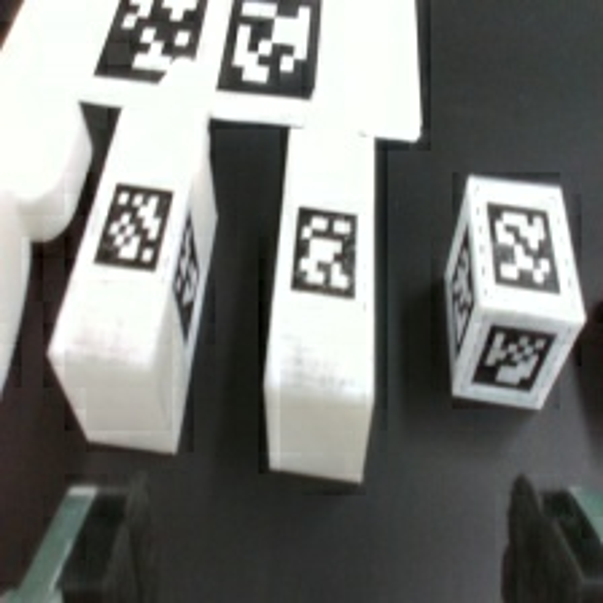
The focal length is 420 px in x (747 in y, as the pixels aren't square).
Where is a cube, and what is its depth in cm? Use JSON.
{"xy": [512, 300], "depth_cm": 12.8}
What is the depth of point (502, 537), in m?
0.133
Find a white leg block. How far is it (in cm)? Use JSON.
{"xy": [318, 380], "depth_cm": 11.7}
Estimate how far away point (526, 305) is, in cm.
12.7
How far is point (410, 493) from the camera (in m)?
0.138
